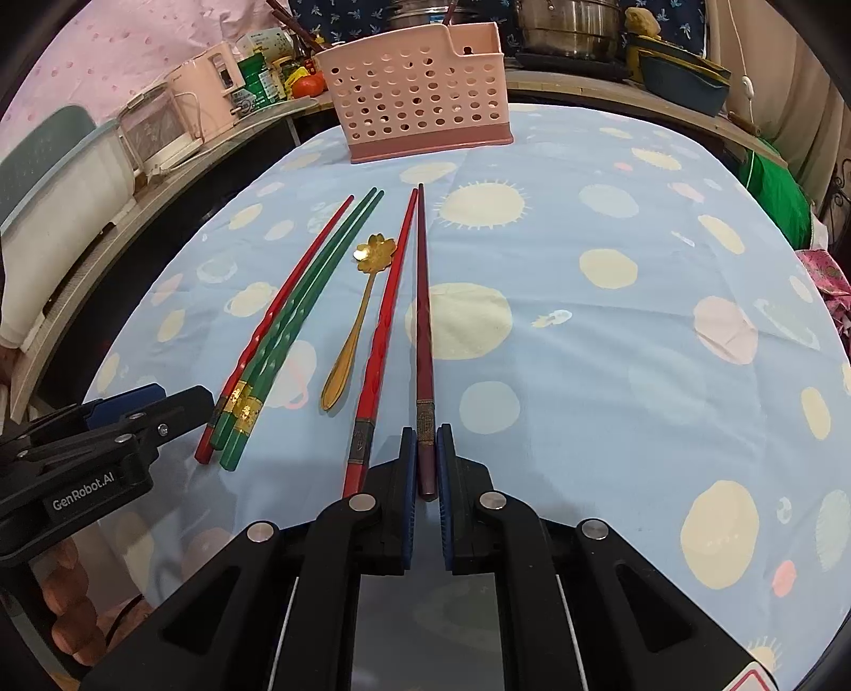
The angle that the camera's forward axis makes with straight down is 38 degrees.
